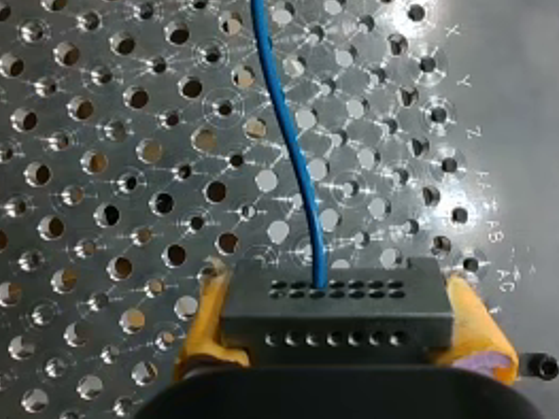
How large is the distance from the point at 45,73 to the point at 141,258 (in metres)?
0.07

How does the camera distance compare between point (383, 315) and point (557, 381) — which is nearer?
point (383, 315)

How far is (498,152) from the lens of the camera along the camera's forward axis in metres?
0.25

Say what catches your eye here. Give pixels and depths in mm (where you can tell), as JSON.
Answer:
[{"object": "black connector", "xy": [336, 307], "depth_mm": 108}, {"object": "blue cable", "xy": [285, 130]}]

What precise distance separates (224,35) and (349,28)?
0.155 ft

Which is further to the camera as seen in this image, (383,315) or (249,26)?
(249,26)

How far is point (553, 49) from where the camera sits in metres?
0.25

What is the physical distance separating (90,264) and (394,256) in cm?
11.4

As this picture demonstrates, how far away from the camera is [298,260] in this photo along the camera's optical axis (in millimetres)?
243

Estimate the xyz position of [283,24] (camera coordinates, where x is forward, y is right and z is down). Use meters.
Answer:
(0.242, 0.002, -0.070)

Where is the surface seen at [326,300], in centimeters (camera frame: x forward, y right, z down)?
(11.0, 0.8, 1.6)

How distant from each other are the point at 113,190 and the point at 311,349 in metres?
0.15

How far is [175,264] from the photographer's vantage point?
243 mm

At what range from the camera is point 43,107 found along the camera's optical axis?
239 millimetres

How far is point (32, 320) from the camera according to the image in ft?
0.79

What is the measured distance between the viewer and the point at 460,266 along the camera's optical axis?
24.6cm

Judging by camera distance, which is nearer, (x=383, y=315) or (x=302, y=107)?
(x=383, y=315)

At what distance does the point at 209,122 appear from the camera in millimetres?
241
